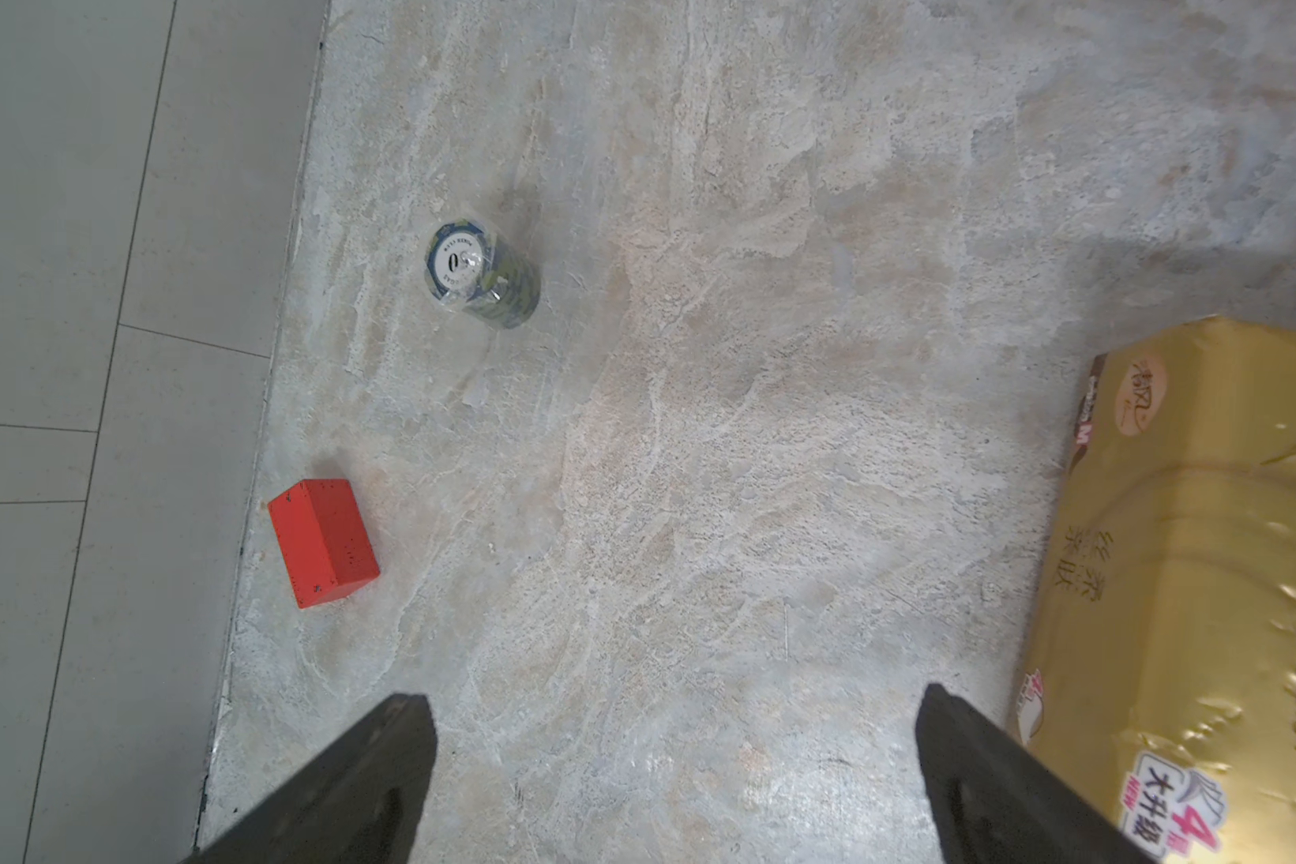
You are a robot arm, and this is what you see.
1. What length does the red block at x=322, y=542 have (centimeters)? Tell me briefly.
6.2 cm.
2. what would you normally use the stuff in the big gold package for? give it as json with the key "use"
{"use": "wiping and cleaning, as it looks like a pack of tissues"}
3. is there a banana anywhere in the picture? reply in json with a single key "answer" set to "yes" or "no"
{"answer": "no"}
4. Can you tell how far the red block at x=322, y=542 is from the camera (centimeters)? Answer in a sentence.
The camera is 27.3 cm from the red block at x=322, y=542.
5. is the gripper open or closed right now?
it's open
